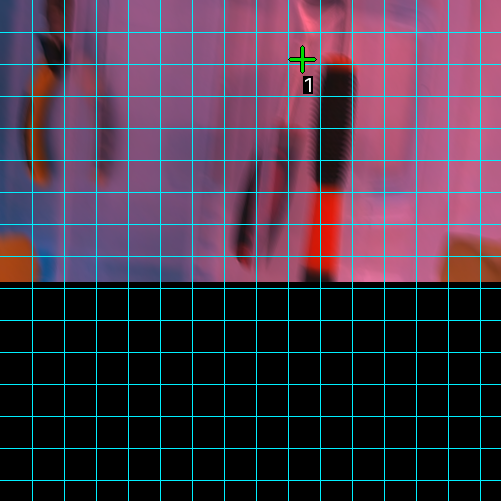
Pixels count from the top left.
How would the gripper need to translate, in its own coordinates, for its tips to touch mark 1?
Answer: For the jaws to reach mark 1, they need to travel 2.8 cm right, 1.3 cm up and 10.1 cm forward.
